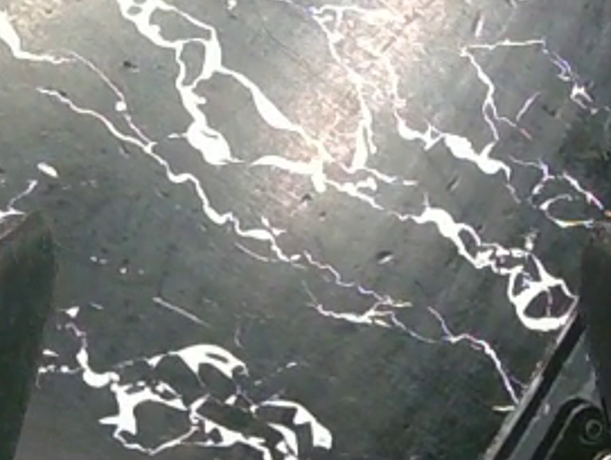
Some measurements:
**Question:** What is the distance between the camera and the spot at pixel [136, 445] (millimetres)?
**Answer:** 369 mm.

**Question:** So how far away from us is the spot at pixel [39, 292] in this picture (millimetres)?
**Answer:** 146 mm.

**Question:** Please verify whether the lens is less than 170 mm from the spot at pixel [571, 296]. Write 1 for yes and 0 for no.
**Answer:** 0

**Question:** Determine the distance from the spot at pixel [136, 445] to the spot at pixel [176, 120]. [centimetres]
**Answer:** 13.2 cm.

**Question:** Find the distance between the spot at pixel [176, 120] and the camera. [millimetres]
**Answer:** 354 mm.

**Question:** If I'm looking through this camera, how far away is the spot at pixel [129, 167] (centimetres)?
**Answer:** 35.2 cm.

